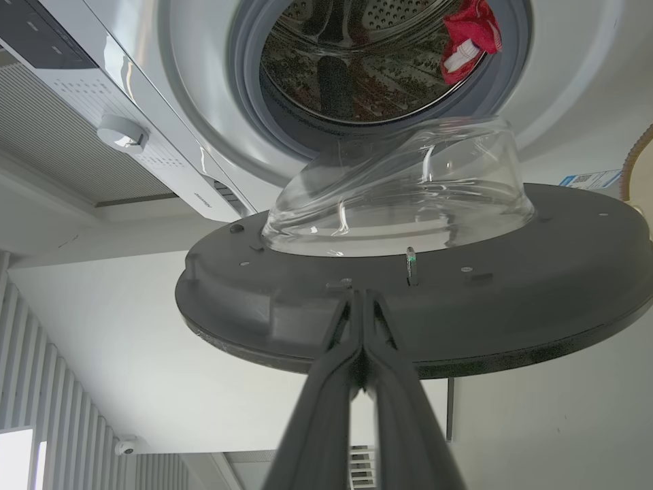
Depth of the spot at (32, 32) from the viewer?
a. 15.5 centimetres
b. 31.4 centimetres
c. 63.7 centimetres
b.
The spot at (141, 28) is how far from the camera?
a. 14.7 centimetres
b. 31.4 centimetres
b.
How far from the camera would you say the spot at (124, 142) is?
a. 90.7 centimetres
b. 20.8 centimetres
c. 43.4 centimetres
c.
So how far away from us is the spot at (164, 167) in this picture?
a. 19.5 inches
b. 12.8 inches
a.
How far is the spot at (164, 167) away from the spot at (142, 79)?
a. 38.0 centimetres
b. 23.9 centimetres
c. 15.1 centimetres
c.
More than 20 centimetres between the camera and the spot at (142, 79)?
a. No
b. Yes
b.
